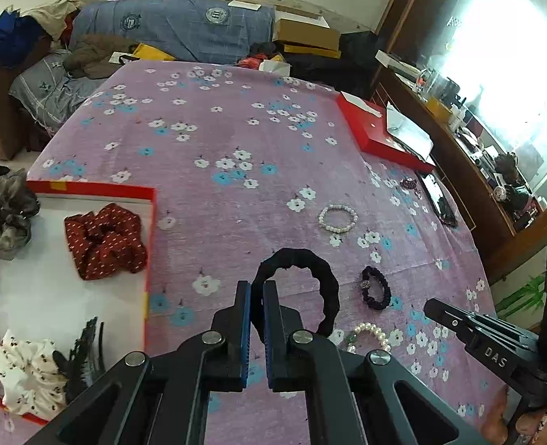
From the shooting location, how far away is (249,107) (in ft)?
1.553

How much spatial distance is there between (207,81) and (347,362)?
60.4cm

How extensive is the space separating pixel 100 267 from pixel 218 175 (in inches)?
7.96

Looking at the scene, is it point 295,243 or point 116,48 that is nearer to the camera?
point 295,243

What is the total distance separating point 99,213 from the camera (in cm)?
20.9

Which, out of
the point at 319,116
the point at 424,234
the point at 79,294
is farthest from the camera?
the point at 319,116

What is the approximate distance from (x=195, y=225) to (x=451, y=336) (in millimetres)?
429

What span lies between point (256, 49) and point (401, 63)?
2.714ft

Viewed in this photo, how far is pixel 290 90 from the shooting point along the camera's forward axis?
0.587 meters

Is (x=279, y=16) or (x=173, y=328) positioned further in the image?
(x=279, y=16)

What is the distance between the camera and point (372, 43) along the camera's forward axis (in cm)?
112.7

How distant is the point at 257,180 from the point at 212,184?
0.217ft

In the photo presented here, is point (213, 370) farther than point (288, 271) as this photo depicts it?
No

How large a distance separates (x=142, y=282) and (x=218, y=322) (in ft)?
0.571

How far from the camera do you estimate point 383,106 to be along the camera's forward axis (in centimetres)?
108.8

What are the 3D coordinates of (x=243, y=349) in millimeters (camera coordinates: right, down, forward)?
(-9, 41, 73)

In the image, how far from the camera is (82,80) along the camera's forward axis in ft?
3.118

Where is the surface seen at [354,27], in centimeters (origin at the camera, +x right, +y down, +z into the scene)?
(62.4, -142.8, 133.6)

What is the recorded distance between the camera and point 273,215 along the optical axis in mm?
327

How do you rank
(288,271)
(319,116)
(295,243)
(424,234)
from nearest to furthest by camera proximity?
(288,271) → (295,243) → (424,234) → (319,116)

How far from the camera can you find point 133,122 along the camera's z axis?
356 millimetres

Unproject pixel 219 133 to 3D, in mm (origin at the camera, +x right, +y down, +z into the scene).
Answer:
(-90, -153, 397)

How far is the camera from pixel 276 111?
0.494 meters
